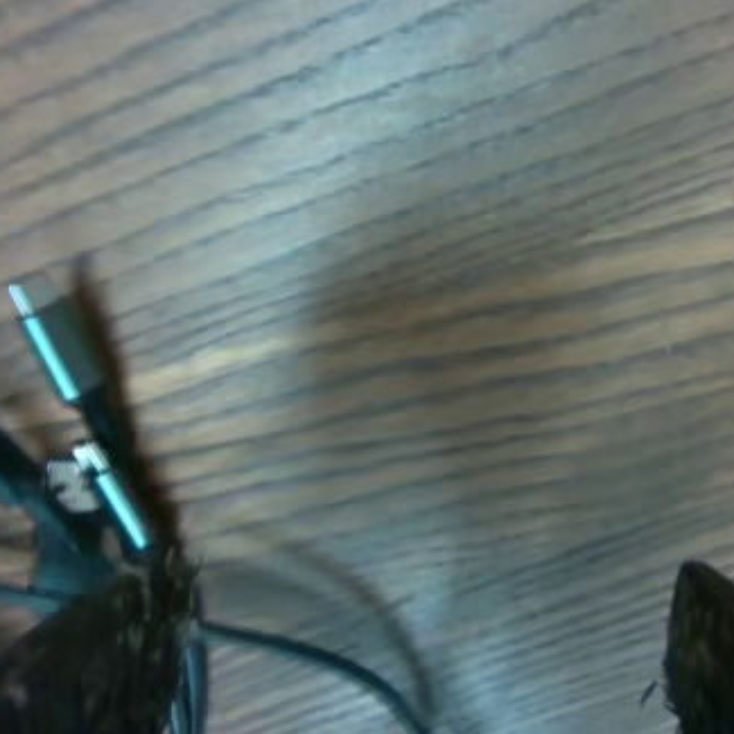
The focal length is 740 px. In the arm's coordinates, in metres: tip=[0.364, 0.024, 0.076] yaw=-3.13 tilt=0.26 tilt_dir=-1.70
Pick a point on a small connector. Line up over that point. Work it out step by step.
Small connector: at (53, 328)
Spot straight below the gripper: (424, 412)
Error right in the picture: about -0.087 m
Error up in the picture: about 0.021 m
Picture right, in the arm's axes = (cos(yaw), sin(yaw)) = (cos(-3.13), sin(-3.13)) = (-1.000, -0.012)
Picture up, in the arm's axes = (-sin(yaw), cos(yaw)) = (0.012, -1.000)
Move = error right * picture right + error up * picture up = -0.087 * (-1.000, -0.012) + 0.021 * (0.012, -1.000) = (0.087, -0.020) m
Goal = tip + move = (0.364, 0.024) + (0.087, -0.020) = (0.451, 0.004) m
Distance to move = sqrt(0.087^2 + (-0.020)^2) = 0.089 m
Lined up before moving (within 0.02 m)? 0.089 >= 0.02, so no
